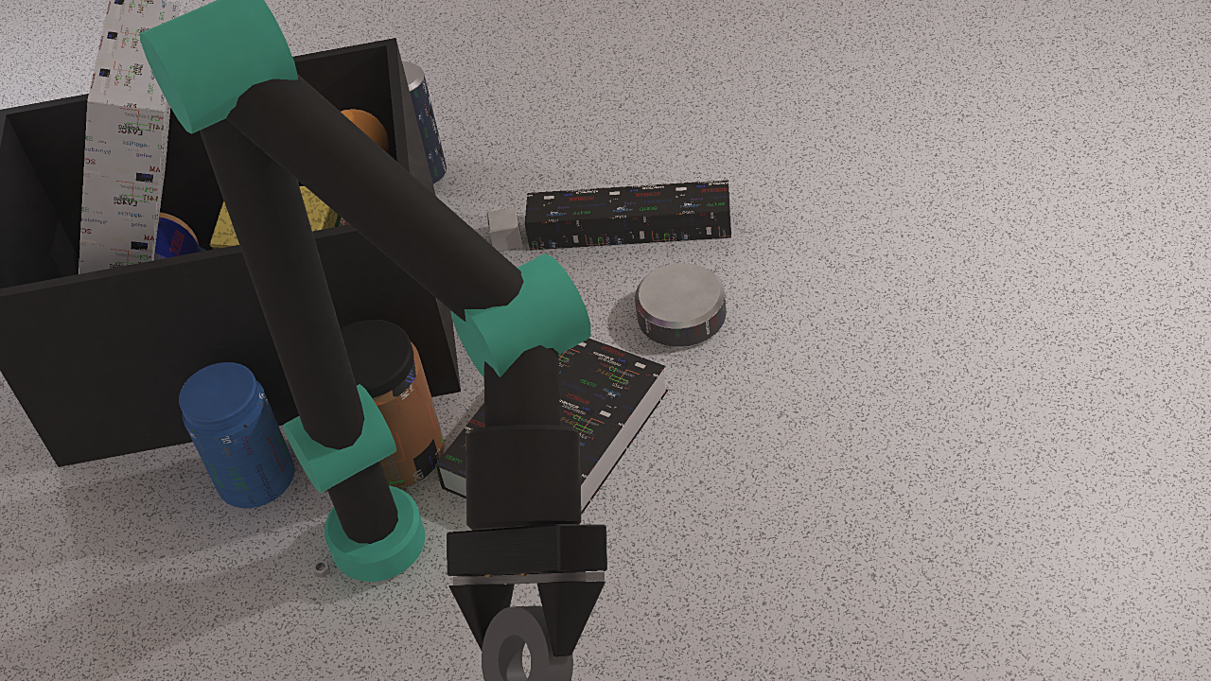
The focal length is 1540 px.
- Who's closer to the camera, the spot at column 422, row 611 or the box at column 628, row 215?
= spot at column 422, row 611
- From the camera's point of view, is the block at column 504, row 229 or the spot at column 429, row 9 farther away?
= spot at column 429, row 9
- What's the distance from my viewpoint to the can at column 680, row 305? Measure in centimetres. Just the number.
= 144
- Work out how far the spot at column 346, row 93 is from the camera's viewpoint. Measure in centimetres. Just the number.
= 148
